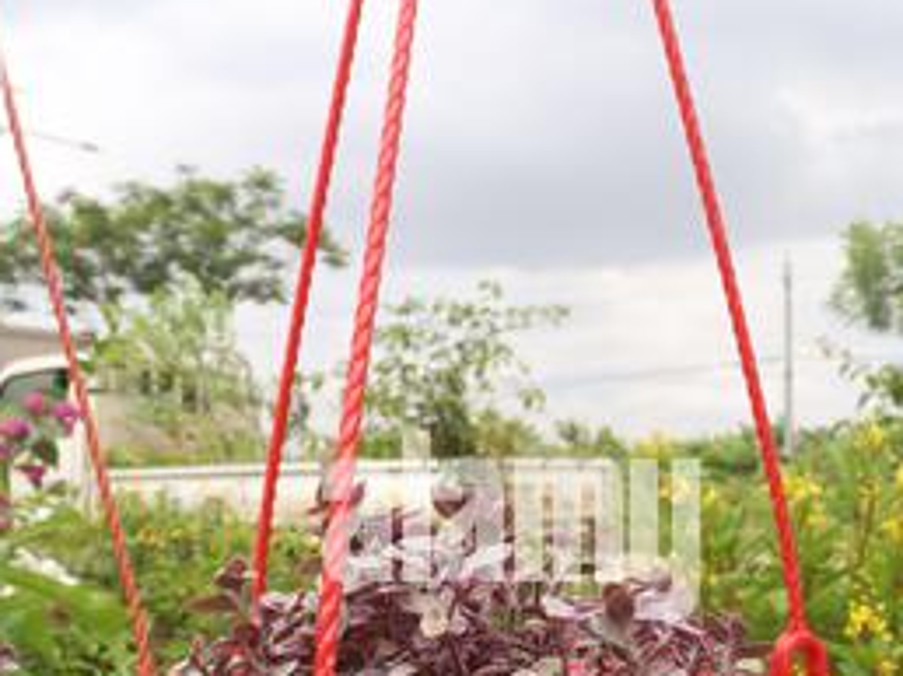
**Question:** Where along the depth axis is the point at <474, 516>, counting from the camera, in centimetres?
**Answer:** 81.3

**Question:** What's the z-distance of the point at <439, 576> from the camera, in centimetres?
**Answer:** 77.3

**Question:** what's the real distance the purple leafed plant seen at <477, 660> to the point at <439, 576>
Give it in centimetres.
**Answer:** 3.1

**Question:** Between the purple leafed plant seen at <477, 660> and the point at <894, 656>, what's closest to the camera?
**Answer:** purple leafed plant seen at <477, 660>

